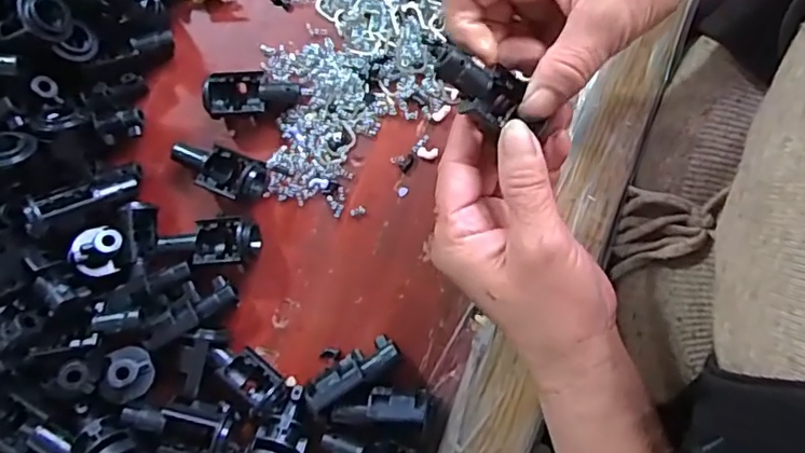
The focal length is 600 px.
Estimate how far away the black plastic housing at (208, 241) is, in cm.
33.7
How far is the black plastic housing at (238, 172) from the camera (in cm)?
34.4
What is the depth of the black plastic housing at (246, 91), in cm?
35.3
